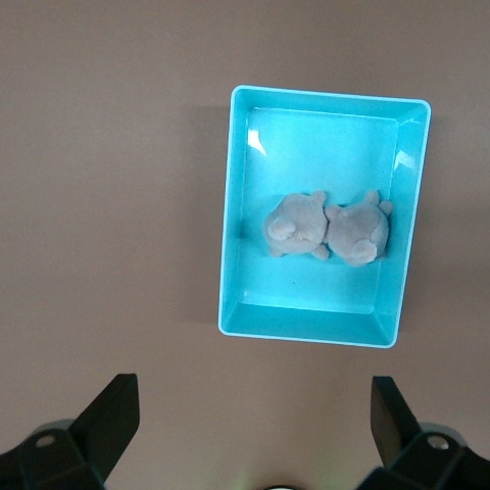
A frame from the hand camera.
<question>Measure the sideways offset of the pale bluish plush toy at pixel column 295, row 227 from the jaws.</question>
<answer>Best guess: 3.1 cm right.</answer>
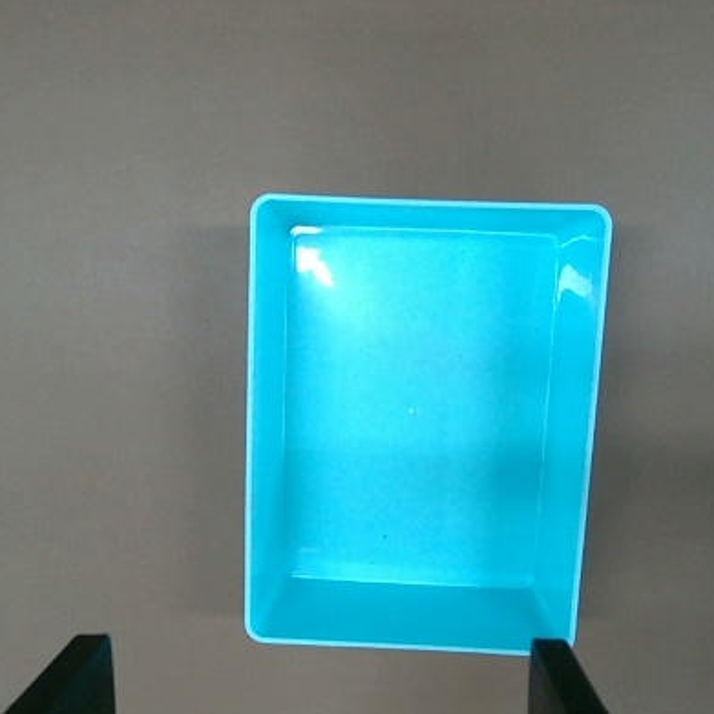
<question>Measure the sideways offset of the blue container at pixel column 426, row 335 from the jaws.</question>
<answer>Best guess: 6.0 cm right.</answer>
